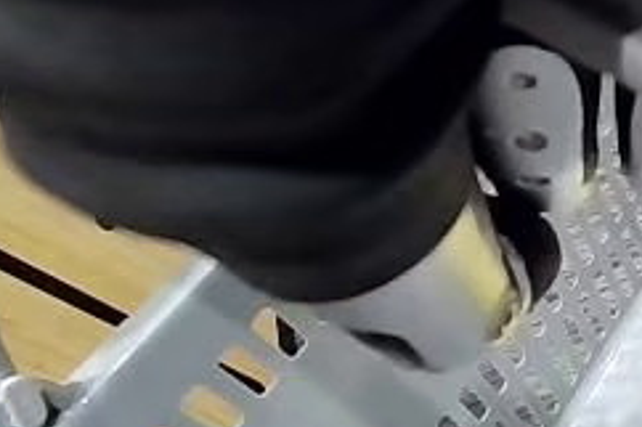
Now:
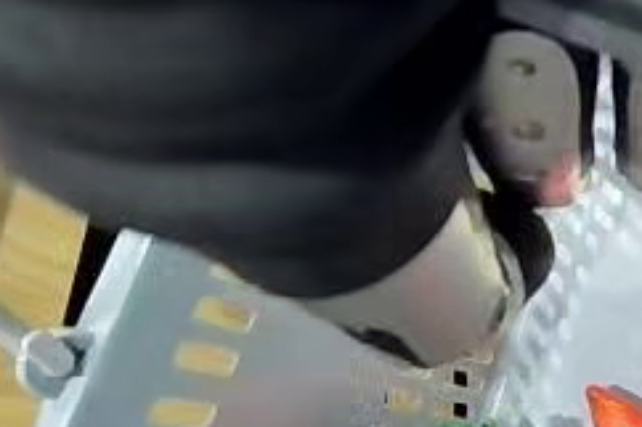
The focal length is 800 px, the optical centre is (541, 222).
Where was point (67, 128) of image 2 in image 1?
on the gripper
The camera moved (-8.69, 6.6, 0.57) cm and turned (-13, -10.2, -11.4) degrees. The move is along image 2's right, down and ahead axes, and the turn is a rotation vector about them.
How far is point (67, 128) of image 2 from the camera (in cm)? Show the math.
Same point in image 1: it moves with the camera, so can't triangulate
Depth by eye ≈ 6.2 cm
